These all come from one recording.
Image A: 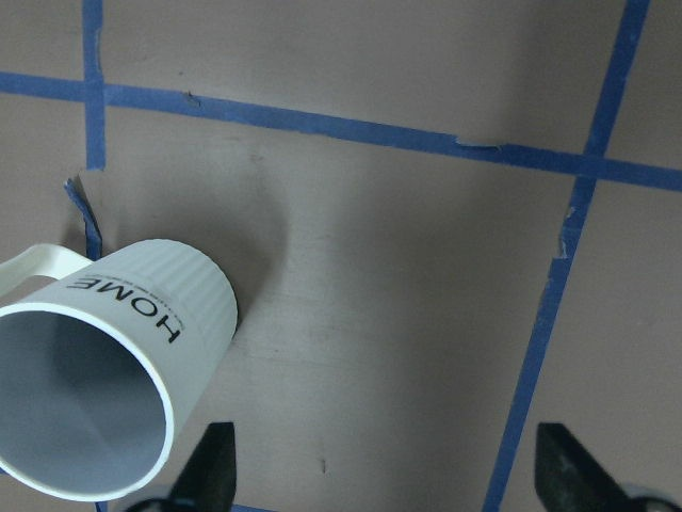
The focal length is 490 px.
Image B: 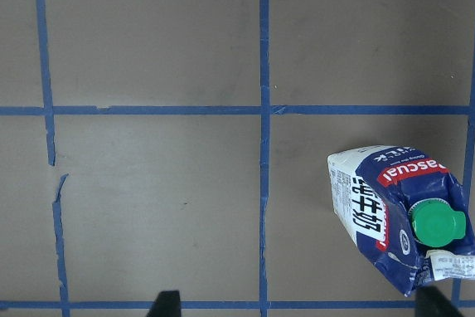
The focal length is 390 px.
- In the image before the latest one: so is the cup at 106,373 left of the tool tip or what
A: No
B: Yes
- B: Yes
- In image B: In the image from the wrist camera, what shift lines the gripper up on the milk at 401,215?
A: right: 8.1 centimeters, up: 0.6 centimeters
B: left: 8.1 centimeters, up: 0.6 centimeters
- A: right: 8.1 centimeters, up: 0.6 centimeters
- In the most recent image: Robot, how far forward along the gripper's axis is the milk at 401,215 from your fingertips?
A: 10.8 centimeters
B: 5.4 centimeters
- A: 10.8 centimeters
